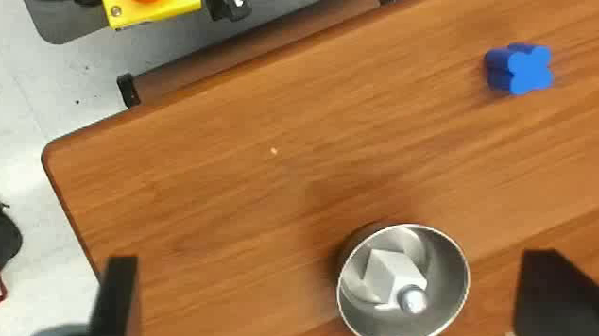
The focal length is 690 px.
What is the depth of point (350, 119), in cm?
60.8
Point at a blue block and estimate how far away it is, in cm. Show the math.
Position in the image: (515, 63)
Edges: (516, 43), (521, 95)
Size in the image = √((521 - 516)² + (95 - 43)²) = 52 px
Real size ≈ 4.3 cm
Depth = focal length · real size / size in the image = 690 · 4.3 / 52 = 57.1 cm
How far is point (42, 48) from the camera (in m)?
1.28
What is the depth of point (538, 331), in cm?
15.1
